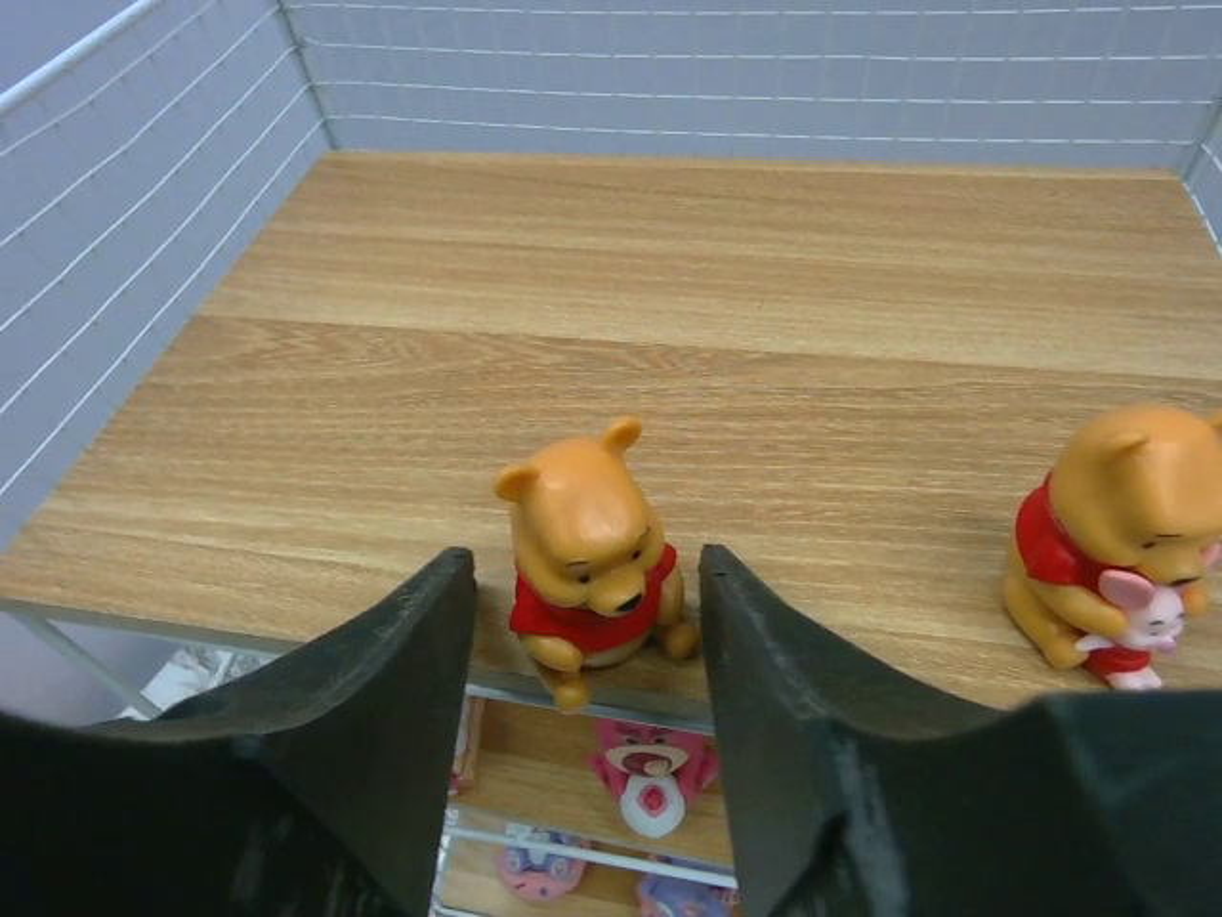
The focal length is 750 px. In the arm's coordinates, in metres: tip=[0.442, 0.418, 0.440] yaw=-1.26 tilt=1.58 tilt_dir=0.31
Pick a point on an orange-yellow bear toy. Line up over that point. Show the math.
Orange-yellow bear toy: at (590, 545)
Spot straight below the gripper: (632, 780)
Error right in the image ≈ 0.005 m, ignoring height (the point only appears left of the landing spot because of the viewpoint)
Error up in the image ≈ -0.020 m, ignoring height (the point only appears above the landing spot because of the viewpoint)
Image right, in the arm's axes = (cos(yaw), sin(yaw)) = (cos(-1.26), sin(-1.26)) = (0.306, -0.952)
Image up, in the arm's axes = (-sin(yaw), cos(yaw)) = (0.952, 0.306)
Move = error right × image right + error up × image up = 0.005 × (0.306, -0.952) + (-0.020) × (0.952, 0.306) = (-0.018, -0.011) m
Goal = tip + move = (0.442, 0.418) + (-0.018, -0.011) = (0.424, 0.407) m
Distance to move = √((-0.018)² + (-0.011)²) = 0.021 m
Lined up to begin with (within 0.02 m)? 0.021 ≥ 0.02, so no
